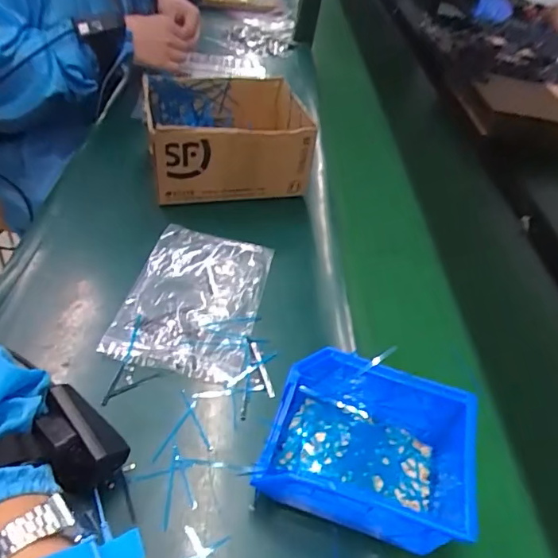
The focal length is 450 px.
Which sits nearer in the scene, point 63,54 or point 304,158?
point 304,158

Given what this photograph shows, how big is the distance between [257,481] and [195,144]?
0.377 m

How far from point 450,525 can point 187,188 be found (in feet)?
1.477

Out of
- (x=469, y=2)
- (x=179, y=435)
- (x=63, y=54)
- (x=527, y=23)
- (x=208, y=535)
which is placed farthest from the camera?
(x=469, y=2)

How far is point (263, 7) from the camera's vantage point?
1.243 meters

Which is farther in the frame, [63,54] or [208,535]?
[63,54]

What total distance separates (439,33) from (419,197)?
62.7cm

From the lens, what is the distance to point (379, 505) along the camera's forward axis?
0.914 ft

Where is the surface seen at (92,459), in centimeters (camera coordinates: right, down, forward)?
(-12.3, 11.9, 29.9)

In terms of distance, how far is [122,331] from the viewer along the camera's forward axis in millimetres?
422

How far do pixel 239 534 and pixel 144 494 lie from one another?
7.6cm

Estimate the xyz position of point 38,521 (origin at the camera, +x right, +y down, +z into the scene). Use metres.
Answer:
(-0.135, 0.136, 0.255)

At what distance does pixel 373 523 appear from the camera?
0.307 metres

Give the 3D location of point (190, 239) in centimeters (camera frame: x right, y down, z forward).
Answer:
(-10.5, -4.7, 53.8)

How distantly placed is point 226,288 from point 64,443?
0.234 metres

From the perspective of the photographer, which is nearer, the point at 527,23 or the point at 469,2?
the point at 527,23

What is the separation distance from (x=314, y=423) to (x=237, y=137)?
0.343 m

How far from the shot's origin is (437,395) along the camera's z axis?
0.346m

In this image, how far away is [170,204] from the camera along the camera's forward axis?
0.581 meters

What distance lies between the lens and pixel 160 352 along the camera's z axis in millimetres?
410

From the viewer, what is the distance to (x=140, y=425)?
36.6cm

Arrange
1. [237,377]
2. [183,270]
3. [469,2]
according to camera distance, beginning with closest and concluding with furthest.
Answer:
[237,377] < [183,270] < [469,2]

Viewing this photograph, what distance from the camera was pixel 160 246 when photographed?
51.7cm
